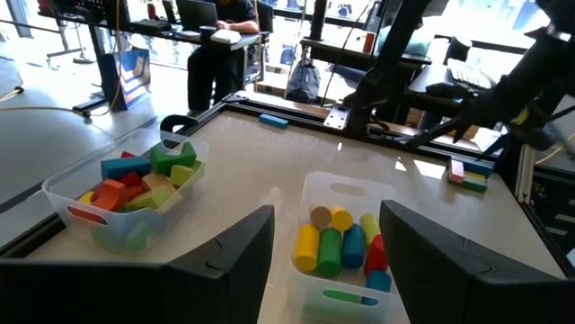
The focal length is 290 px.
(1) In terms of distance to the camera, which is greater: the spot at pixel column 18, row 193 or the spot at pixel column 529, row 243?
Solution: Looks like the spot at pixel column 18, row 193.
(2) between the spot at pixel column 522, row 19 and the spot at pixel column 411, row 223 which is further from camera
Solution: It would be the spot at pixel column 522, row 19.
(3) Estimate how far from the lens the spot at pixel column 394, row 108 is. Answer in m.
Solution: Roughly 1.02 metres from the viewpoint.
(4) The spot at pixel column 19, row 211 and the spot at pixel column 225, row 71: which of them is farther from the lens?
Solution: The spot at pixel column 225, row 71.
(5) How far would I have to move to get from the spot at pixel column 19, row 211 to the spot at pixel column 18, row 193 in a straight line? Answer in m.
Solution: About 0.20 metres, straight-line.
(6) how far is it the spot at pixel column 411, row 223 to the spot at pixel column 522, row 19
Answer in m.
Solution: Somewhere around 3.98 metres.
